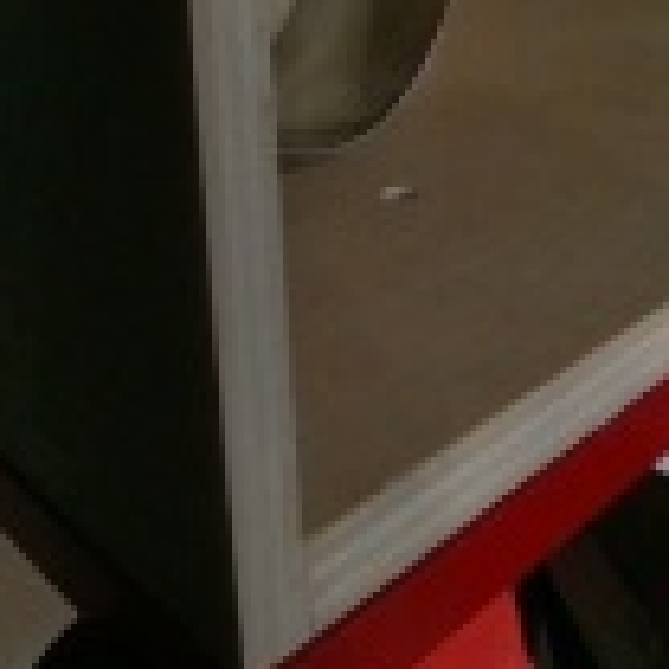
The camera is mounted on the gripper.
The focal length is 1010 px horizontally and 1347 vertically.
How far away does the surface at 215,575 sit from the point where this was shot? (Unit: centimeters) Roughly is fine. Roughly 7 centimeters.
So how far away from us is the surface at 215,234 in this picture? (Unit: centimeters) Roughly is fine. Roughly 6 centimeters.
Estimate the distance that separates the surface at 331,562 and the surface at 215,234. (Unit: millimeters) Roughly 23 millimeters.
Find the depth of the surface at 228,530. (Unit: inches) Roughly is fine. Roughly 3 inches.
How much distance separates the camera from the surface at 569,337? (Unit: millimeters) Roughly 94 millimeters.
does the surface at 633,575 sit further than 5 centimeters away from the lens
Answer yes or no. Yes.
